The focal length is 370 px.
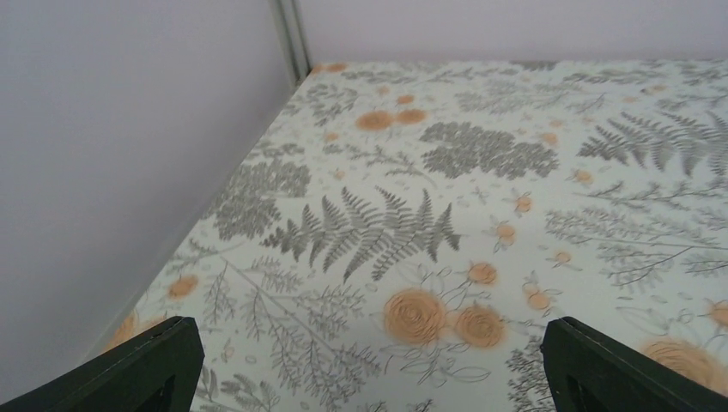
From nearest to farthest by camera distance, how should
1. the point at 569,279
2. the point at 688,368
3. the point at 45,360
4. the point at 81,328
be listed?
the point at 688,368, the point at 569,279, the point at 45,360, the point at 81,328

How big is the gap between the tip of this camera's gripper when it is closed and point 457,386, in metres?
0.138

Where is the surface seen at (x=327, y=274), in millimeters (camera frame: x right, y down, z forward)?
(-28, 51, 271)

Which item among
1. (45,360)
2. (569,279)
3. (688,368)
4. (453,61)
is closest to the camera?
(688,368)

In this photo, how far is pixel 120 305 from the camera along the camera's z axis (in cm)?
31.9

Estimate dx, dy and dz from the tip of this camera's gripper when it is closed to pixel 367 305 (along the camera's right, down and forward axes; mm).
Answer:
(0, 33, 154)

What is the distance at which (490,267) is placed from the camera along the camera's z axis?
258 millimetres

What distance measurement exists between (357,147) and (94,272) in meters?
0.253

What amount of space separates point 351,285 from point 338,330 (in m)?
0.034

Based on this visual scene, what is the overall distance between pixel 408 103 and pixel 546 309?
0.278 metres

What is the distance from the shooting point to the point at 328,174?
0.354 m

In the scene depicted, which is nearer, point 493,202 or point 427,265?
point 427,265

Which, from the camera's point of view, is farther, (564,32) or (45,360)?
(564,32)

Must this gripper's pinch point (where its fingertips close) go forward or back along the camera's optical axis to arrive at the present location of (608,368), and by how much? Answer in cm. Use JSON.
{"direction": "back", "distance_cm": 2.6}

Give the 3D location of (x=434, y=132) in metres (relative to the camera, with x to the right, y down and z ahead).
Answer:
(0.071, -0.074, 0.382)

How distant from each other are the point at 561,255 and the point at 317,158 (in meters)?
0.235

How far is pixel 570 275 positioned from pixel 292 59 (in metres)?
0.470

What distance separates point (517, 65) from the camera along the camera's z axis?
464 millimetres

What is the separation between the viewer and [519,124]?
37.5 centimetres

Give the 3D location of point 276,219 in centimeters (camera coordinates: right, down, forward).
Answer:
(-7.6, 1.2, 32.0)

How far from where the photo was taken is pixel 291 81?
558 mm

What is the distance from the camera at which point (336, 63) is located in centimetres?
53.4

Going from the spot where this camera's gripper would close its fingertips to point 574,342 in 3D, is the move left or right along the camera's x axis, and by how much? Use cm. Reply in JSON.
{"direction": "right", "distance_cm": 4.4}

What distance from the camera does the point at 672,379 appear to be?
6.1 cm

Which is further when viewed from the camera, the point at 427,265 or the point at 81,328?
the point at 81,328

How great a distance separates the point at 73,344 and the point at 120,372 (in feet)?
0.955

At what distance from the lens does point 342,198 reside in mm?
327
